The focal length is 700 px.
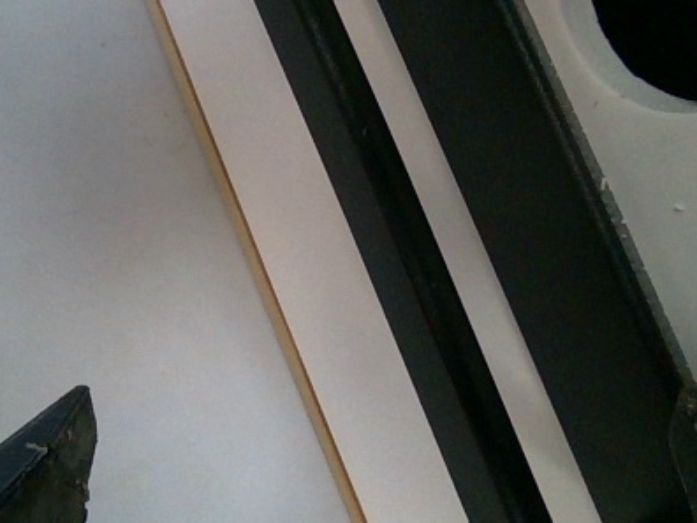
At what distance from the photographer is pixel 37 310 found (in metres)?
0.233

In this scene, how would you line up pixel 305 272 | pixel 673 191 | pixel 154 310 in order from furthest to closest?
1. pixel 154 310
2. pixel 305 272
3. pixel 673 191

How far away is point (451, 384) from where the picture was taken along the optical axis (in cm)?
10.0

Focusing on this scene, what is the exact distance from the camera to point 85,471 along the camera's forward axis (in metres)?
0.094

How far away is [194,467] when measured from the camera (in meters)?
0.242

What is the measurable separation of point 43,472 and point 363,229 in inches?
2.20

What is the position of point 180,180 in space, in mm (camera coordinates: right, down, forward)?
(-64, -31, 264)

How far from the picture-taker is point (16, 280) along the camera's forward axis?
9.14 inches

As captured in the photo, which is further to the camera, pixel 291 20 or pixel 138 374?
pixel 138 374

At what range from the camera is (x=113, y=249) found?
0.813ft

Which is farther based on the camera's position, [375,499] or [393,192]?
[375,499]

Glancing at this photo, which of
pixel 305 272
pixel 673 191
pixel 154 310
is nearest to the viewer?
pixel 673 191

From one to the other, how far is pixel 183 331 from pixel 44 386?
50mm

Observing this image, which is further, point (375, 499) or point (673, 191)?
point (375, 499)

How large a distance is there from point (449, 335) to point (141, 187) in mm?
185

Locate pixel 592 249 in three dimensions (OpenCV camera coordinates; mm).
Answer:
(38, -2, 112)

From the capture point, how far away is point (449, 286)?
0.341ft

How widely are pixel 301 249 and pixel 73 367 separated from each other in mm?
89

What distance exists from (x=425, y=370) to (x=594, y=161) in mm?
43

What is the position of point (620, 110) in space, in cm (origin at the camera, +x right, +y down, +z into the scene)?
(4.0, -2.3, 10.6)

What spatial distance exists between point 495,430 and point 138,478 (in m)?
0.170

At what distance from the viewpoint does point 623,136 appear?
107 mm

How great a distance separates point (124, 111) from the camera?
261mm
